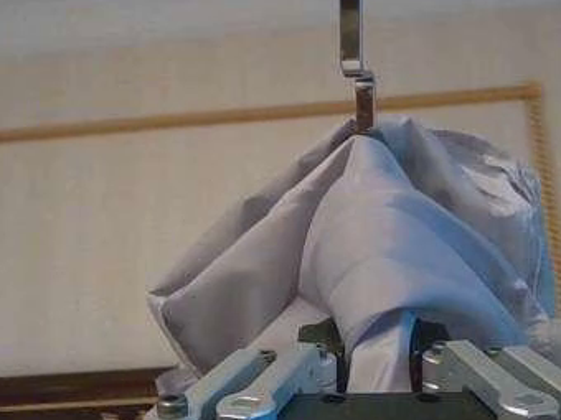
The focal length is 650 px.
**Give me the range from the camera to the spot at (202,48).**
It's 2.22 m away.

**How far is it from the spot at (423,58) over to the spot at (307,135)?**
0.46 m

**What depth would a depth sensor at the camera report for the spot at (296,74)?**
2.14 m.

